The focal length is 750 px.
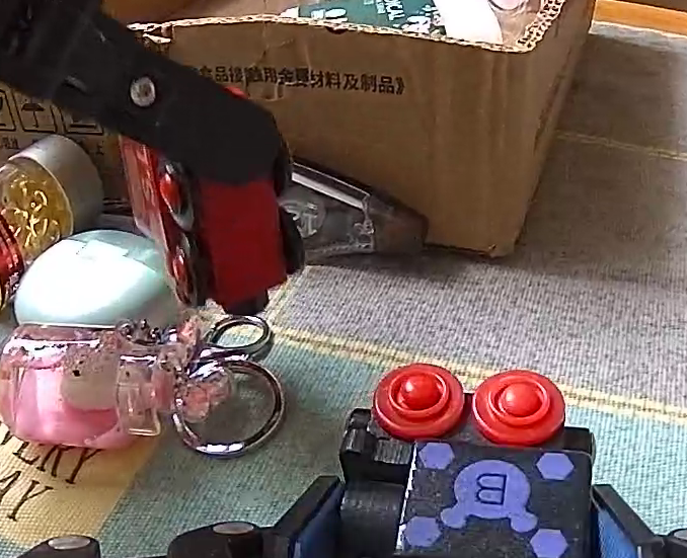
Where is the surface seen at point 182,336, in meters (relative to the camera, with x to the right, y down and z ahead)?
(-0.043, 0.015, 0.197)

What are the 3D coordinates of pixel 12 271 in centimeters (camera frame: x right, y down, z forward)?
(-11.3, -0.4, 24.0)

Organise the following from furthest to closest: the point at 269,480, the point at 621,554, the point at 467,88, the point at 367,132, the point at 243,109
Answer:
the point at 367,132
the point at 467,88
the point at 269,480
the point at 243,109
the point at 621,554

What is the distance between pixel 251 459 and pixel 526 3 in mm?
265

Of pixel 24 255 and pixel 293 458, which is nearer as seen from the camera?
pixel 293 458

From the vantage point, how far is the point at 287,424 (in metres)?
0.20

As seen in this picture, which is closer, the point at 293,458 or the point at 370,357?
the point at 293,458

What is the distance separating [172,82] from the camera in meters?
0.12

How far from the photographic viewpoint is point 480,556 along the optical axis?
0.11 meters

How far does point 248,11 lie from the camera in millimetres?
430

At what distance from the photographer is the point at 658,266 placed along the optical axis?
0.788ft

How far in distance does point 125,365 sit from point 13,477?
0.159 ft

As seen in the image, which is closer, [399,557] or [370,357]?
[399,557]

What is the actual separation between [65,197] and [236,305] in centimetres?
11.9

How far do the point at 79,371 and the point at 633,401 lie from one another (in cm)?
14.9

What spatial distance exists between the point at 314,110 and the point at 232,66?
0.101 ft

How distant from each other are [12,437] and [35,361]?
3.2cm

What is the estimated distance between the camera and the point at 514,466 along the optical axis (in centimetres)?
12.5

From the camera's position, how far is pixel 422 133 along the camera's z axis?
0.23 meters

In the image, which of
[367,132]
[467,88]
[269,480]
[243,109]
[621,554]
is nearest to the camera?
[621,554]

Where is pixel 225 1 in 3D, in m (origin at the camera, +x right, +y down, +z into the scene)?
(-0.078, -0.173, 0.450)

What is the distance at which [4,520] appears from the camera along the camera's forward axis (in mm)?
181

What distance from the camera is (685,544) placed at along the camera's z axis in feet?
0.30
